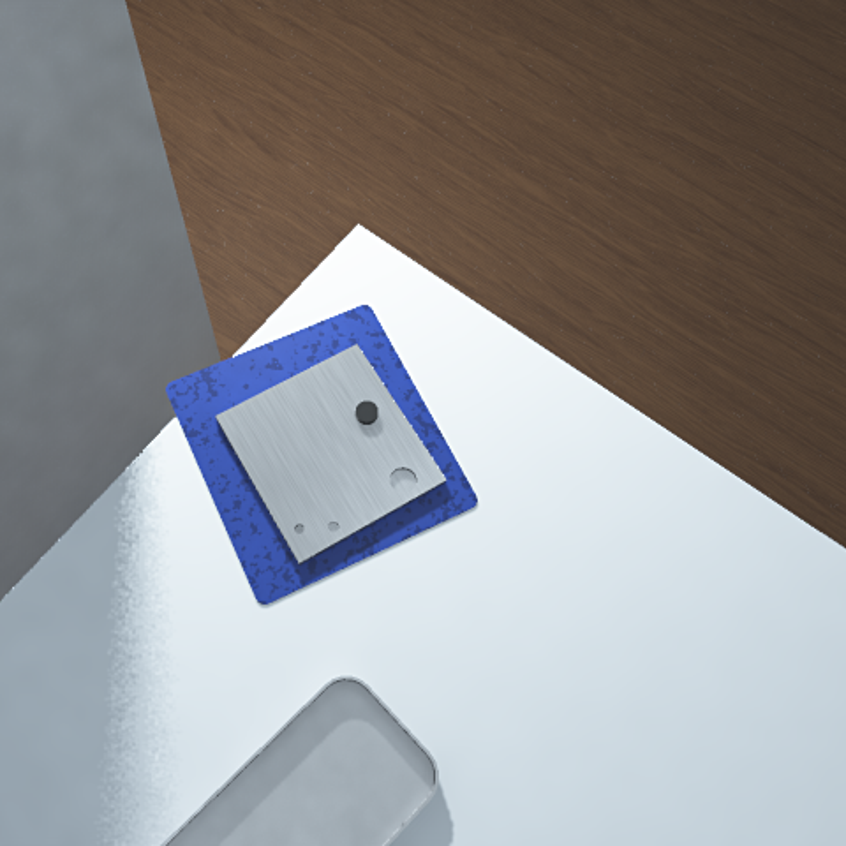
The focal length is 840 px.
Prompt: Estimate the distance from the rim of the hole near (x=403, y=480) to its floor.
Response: ~0.6 cm

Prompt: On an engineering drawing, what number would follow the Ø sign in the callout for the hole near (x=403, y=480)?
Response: ~2.8 cm

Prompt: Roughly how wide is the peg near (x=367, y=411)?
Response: ~2.4 cm

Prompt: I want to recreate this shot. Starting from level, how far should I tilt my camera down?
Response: ~67 degrees

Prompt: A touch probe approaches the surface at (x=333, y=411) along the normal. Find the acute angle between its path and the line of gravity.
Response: ~0 degrees

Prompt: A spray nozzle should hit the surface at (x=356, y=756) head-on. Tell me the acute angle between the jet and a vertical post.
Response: ~0 degrees

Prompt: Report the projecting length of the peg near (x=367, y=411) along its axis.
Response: ~0.8 cm

